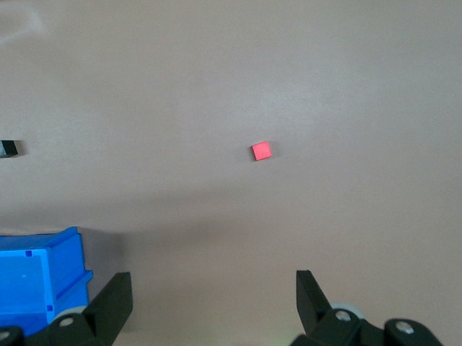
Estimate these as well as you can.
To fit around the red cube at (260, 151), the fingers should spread 1.6 inches.
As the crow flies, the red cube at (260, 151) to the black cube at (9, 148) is 23.6 inches.
